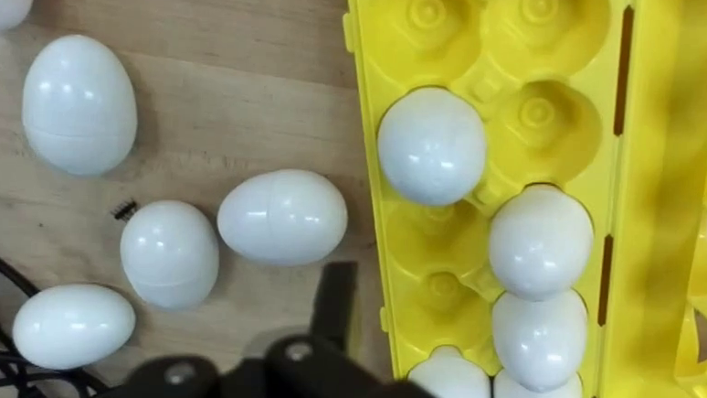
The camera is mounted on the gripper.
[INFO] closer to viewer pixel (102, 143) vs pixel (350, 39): Pixel (350, 39).
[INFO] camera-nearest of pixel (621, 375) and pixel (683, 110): Pixel (683, 110).
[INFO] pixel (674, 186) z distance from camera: 29 cm.
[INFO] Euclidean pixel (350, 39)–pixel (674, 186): 16 cm.
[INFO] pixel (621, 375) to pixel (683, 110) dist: 14 cm.
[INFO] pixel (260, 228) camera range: 30 cm.
